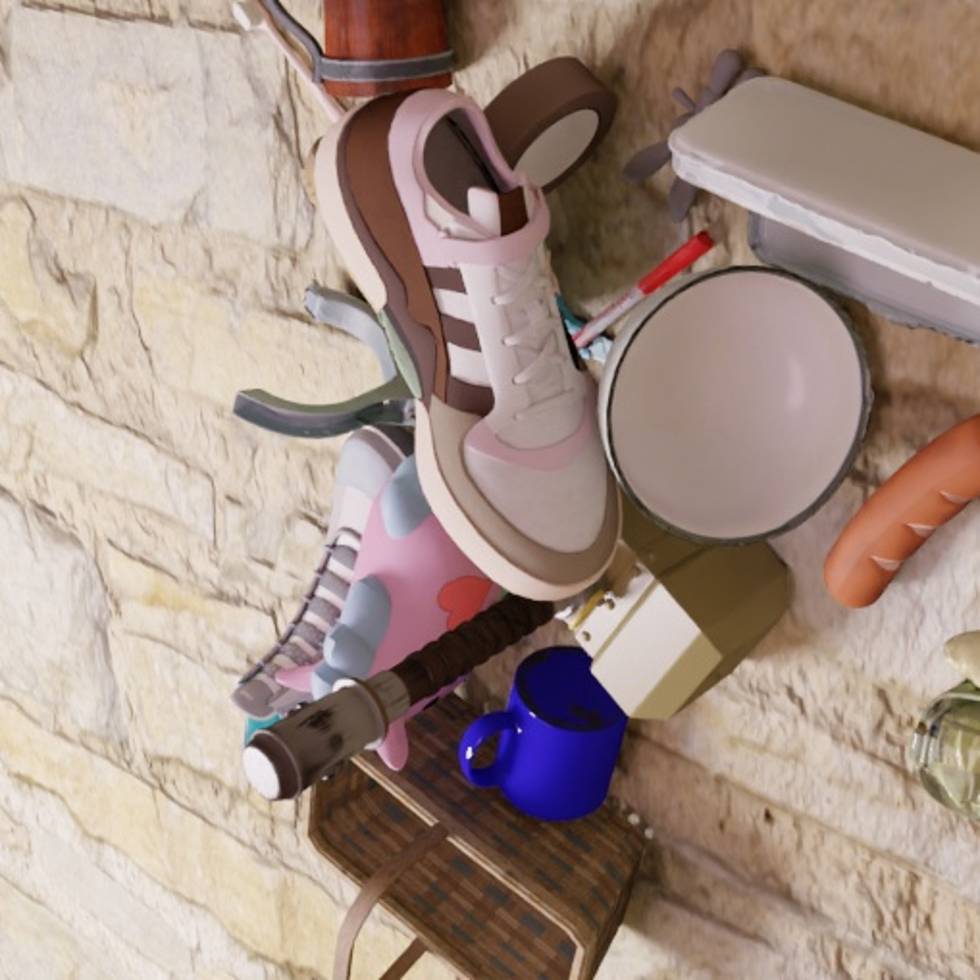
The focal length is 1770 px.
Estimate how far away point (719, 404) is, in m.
0.93
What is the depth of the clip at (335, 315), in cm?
121.0
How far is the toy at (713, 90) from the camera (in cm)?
98.8
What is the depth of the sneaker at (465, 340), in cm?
94.3
